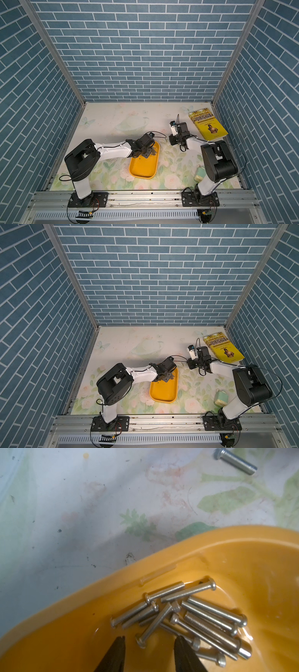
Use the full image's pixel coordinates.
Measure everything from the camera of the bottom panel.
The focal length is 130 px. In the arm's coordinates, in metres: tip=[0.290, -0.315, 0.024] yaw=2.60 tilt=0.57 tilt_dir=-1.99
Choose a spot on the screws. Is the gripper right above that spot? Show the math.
Screws: at (176, 618)
Going straight down, the gripper lands at: (149, 635)
Error right in the picture ≈ 0.020 m
Error up in the picture ≈ 0.012 m
Picture right, in the arm's axes = (cos(yaw), sin(yaw)) = (cos(2.60), sin(2.60)) = (-0.857, 0.516)
Picture up, in the arm's axes = (-sin(yaw), cos(yaw)) = (-0.516, -0.857)
Move = error right × picture right + error up × picture up = 0.020 × (-0.857, 0.516) + 0.012 × (-0.516, -0.857) = (-0.023, 0.000) m
Target = tip + move = (0.290, -0.315) + (-0.023, 0.000) = (0.267, -0.315) m
Distance to move = √((-0.023)² + 0.000²) = 0.023 m
Lined up (within 0.02 m)? 0.023 ≥ 0.02, so no
